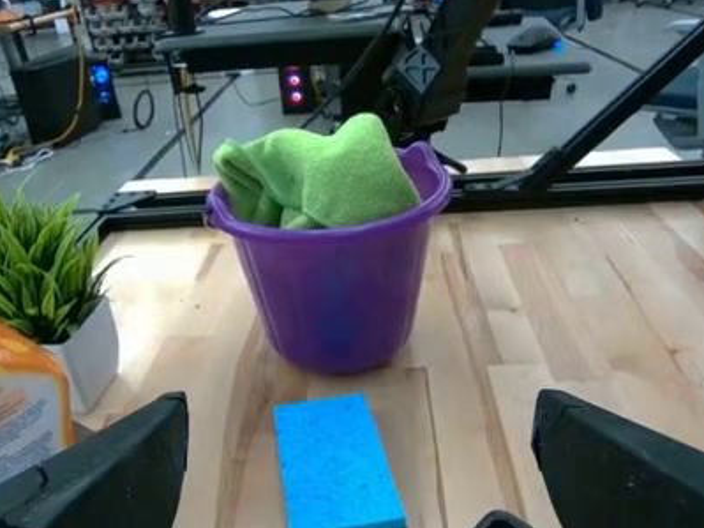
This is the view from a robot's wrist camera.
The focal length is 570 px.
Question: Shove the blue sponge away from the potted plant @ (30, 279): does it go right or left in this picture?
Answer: right

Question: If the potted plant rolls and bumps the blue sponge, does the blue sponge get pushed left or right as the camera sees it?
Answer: right

